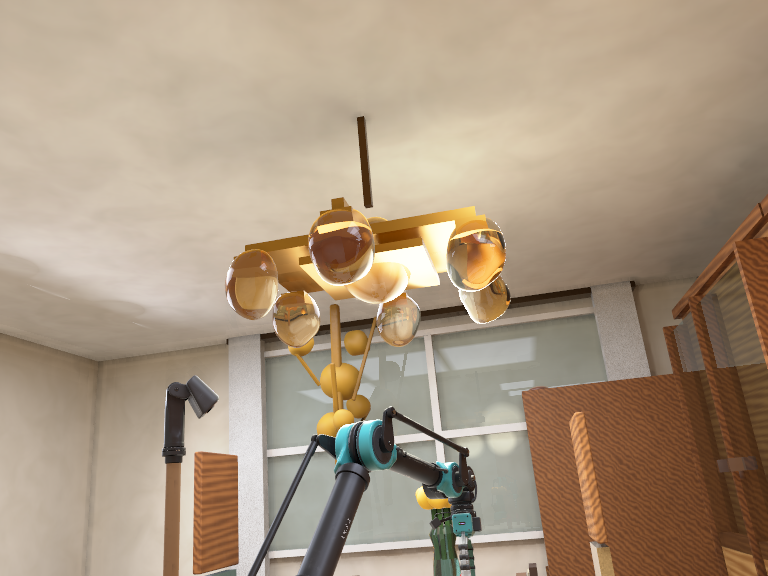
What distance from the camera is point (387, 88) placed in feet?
7.873

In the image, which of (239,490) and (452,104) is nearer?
(452,104)

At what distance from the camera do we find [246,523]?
5064 millimetres

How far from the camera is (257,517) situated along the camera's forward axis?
16.599 feet

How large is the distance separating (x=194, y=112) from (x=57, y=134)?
1.882 ft

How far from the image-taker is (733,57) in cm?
239.9

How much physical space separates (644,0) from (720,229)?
2.494 m

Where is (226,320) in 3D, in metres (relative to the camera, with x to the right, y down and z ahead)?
(-1.281, 0.264, 5.087)

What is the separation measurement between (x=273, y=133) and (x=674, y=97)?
1.686 metres

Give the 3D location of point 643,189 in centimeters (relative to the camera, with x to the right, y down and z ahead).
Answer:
(142.3, -54.0, 343.1)

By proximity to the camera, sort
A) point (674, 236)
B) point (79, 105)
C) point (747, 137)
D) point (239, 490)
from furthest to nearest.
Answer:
point (239, 490), point (674, 236), point (747, 137), point (79, 105)

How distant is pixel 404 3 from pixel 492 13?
0.994 ft

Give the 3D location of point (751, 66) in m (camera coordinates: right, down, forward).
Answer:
(1.447, -0.872, 2.462)

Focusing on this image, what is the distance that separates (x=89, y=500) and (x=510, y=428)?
3772 millimetres

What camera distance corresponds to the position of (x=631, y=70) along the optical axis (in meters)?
2.422

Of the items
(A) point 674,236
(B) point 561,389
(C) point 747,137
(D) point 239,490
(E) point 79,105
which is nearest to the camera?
(E) point 79,105

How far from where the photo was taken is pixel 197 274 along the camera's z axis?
406.9 centimetres

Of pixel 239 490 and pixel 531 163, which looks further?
pixel 239 490

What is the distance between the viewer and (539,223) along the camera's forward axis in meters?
3.753

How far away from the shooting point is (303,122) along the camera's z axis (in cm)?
256.5

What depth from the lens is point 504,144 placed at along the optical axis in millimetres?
2861

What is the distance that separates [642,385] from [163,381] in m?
4.111

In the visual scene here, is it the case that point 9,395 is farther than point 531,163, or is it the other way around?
point 9,395
